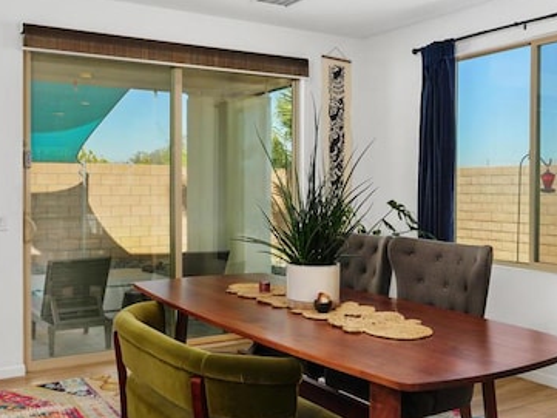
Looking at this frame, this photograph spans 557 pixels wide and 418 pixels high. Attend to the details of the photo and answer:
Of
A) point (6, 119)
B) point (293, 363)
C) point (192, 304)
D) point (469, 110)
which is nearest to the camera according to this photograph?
point (293, 363)

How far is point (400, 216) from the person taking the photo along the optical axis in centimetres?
534

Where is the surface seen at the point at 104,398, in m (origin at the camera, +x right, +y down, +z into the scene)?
(-1.03, 1.12, 3.81)

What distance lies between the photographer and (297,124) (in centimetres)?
551

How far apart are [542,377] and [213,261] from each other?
2.50 meters

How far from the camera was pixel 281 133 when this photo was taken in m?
5.51

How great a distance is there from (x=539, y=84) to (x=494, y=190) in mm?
828

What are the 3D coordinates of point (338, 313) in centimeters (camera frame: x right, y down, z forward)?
(24, 42, 264)

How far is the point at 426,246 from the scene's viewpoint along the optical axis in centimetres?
323

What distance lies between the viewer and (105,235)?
15.3 ft

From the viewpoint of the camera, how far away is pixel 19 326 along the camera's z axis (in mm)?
4263

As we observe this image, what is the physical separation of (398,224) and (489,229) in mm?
867

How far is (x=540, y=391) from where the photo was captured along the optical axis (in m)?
4.22

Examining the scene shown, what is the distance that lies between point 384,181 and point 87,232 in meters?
2.58

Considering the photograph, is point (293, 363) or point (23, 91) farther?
point (23, 91)

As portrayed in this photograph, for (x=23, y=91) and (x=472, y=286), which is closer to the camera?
(x=472, y=286)

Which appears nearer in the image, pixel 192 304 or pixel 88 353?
pixel 192 304

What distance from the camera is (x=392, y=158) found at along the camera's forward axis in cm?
557

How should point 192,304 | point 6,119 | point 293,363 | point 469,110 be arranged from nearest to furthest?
1. point 293,363
2. point 192,304
3. point 6,119
4. point 469,110

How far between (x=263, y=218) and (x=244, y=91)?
1.09m

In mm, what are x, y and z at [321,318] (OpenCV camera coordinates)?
(169, 431, 2572)

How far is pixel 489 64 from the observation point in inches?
188

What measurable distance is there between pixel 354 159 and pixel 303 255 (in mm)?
3190
